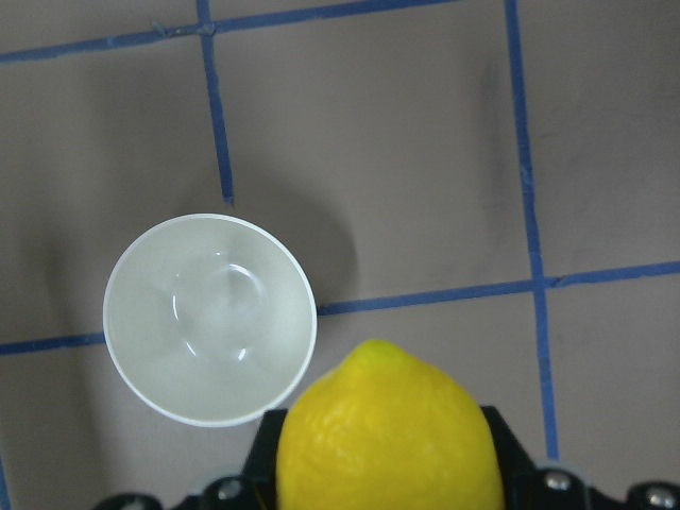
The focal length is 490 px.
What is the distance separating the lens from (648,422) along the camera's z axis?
0.419m

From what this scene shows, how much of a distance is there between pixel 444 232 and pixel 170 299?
0.232 m

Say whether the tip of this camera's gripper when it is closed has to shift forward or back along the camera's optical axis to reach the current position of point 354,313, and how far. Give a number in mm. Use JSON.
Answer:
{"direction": "forward", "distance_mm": 258}

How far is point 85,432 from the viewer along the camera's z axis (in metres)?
0.433

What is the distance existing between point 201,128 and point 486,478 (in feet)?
1.181

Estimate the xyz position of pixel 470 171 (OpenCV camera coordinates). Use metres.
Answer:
(0.104, -0.068, 0.402)

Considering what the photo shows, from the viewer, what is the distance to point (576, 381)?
41.7 cm

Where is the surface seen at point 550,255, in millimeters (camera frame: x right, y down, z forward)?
(172, 0, 407)

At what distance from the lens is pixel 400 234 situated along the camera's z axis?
40.9 cm

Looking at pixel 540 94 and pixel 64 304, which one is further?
pixel 64 304

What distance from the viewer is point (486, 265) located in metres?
0.409

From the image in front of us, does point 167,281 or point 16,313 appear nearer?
point 167,281

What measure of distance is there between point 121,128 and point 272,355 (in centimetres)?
22.4

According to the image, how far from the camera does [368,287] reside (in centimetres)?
41.4

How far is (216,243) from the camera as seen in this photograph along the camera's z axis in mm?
395

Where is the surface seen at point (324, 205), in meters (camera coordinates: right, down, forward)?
(-0.015, -0.041, 0.408)

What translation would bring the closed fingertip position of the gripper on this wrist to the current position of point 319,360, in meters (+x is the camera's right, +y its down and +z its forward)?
(-0.031, 0.033, 0.264)

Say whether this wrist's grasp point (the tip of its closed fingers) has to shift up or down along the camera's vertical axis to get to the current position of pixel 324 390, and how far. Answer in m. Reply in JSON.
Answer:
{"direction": "up", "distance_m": 0.023}

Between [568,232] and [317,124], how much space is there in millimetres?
224

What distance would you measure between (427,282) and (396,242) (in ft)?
0.137

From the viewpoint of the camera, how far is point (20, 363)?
0.428 meters

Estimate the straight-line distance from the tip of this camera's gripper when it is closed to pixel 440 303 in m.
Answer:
0.263

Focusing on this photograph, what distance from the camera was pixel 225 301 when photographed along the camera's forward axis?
0.413 metres

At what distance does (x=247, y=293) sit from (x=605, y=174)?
30.8 cm
